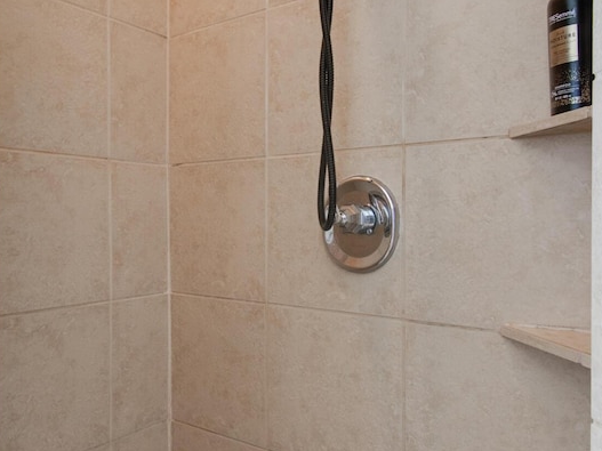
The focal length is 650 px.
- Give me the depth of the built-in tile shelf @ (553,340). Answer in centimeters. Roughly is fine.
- Around 91 cm.
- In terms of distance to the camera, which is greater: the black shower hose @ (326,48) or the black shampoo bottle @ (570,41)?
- It would be the black shower hose.
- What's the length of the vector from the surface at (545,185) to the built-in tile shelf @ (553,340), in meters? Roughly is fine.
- I get 0.24 m.
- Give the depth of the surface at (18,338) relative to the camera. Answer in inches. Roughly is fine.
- Roughly 47 in.
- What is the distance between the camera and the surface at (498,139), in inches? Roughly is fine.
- 40 in.
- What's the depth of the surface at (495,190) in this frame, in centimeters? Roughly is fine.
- That's 103 cm.
